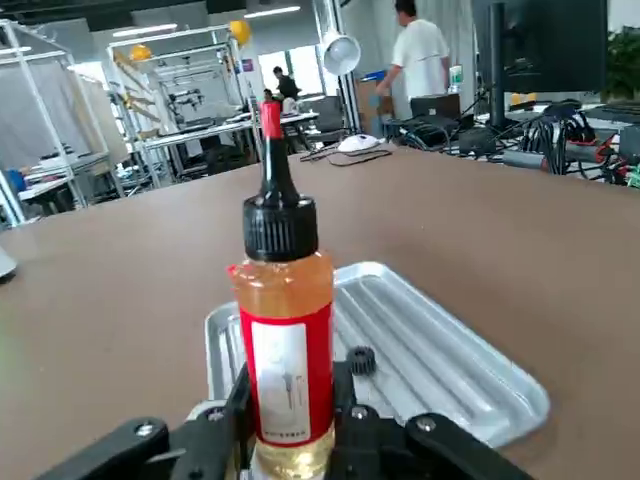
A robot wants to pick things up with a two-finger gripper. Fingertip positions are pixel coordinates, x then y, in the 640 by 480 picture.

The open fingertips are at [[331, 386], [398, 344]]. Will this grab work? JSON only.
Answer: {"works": true}

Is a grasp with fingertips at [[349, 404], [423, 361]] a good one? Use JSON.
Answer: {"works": false, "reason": "misses"}

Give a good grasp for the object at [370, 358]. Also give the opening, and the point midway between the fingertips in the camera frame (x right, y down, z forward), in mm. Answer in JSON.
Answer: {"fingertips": [[335, 368], [389, 355]], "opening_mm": 43, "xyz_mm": [31, 92, 297]}

